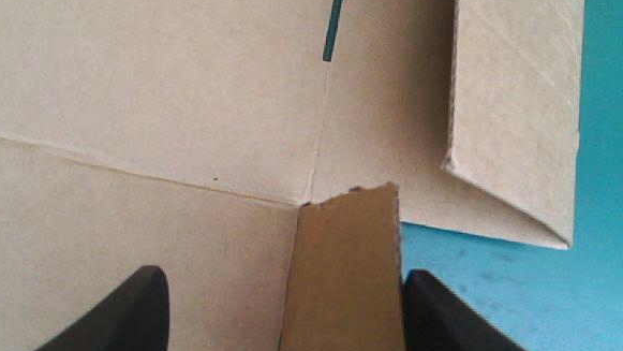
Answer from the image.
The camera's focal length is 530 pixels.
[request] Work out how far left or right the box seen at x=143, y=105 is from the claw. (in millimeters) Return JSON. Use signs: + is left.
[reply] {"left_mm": 53}
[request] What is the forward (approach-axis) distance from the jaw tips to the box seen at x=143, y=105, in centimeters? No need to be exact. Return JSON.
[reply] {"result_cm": 9}
